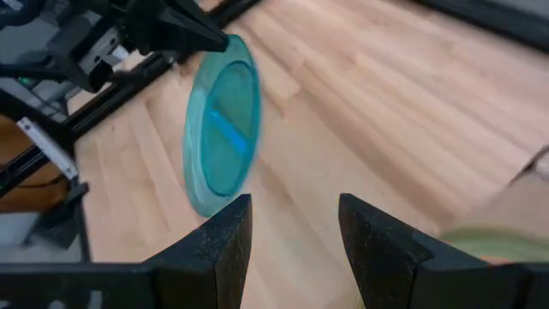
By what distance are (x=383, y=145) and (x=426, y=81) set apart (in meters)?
0.125

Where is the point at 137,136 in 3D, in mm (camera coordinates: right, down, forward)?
(-283, -41, 586)

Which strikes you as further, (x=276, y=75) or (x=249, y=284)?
(x=276, y=75)

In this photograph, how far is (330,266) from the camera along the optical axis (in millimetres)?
337

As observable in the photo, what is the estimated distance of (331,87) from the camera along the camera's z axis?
47.2cm

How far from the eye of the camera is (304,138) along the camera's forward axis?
44.0 cm

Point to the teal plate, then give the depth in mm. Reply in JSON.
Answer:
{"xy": [221, 133], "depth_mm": 249}

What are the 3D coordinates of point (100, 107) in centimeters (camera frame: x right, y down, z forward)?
(-41.0, -11.7, 66.3)

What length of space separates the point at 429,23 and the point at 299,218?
392 millimetres

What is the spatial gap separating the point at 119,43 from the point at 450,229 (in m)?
0.292

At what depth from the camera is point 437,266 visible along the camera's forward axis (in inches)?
2.22

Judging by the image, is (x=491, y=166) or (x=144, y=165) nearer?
(x=491, y=166)

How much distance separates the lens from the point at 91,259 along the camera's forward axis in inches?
18.56

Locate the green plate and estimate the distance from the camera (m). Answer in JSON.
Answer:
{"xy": [489, 240], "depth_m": 0.171}

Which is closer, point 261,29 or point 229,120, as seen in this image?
point 229,120

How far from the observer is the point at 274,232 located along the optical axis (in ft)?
1.254

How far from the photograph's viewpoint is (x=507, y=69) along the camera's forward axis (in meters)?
0.380

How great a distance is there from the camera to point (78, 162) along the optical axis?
2.018 ft

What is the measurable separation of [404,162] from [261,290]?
0.248 metres
